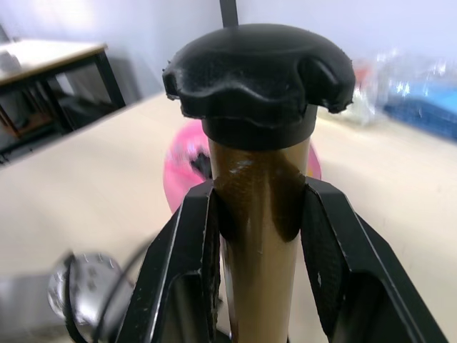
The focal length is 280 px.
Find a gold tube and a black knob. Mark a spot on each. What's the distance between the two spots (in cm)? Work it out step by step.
Gold tube: pixel (259, 208), depth: about 7.9 cm
Black knob: pixel (259, 71), depth: about 6.0 cm
Difference across the image: about 3.2 cm
Depth difference = 7.9 - 6.0 = 1.9 cm
Total distance = sqrt(difference across the image^2 + depth difference^2) = sqrt(3.2^2 + 1.9^2) = 3.7 cm
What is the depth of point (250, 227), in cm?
8.3
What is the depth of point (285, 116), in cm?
6.1
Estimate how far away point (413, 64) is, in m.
0.55
